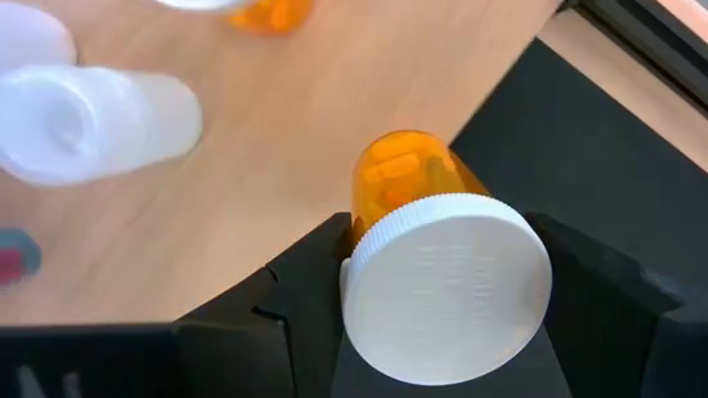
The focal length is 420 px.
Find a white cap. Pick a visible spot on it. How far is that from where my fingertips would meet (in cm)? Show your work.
Where the fingertips would meet: pixel (450, 234), depth: about 10.9 cm
White cap: pixel (447, 289), depth: about 8.4 cm
Ahead = object depth - fingertip depth = 8.4 - 10.9 = -2.5 cm
Right of the fingertips: about -0.3 cm
Down from the fingertips: about 0.7 cm
Distance = sqrt(ahead^2 + right^2 + down^2) = sqrt((-2.5)^2 + (-0.3)^2 + 0.7^2) = 2.6 cm
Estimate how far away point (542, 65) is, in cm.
21.5
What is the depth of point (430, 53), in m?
0.169
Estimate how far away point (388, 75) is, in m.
0.169
